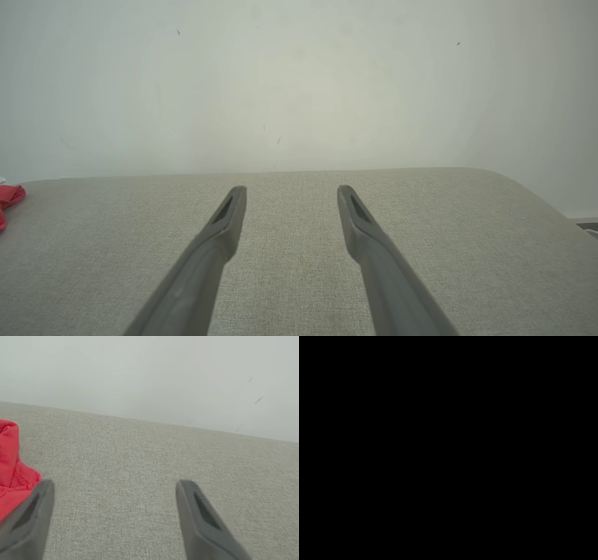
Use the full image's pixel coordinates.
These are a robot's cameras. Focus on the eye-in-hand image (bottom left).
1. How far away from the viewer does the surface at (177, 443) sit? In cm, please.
36.4
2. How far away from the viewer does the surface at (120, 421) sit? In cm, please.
39.1
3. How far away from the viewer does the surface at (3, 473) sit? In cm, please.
22.9
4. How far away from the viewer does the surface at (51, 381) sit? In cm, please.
53.4
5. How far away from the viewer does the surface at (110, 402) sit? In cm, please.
57.0
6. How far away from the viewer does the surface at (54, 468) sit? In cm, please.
27.3
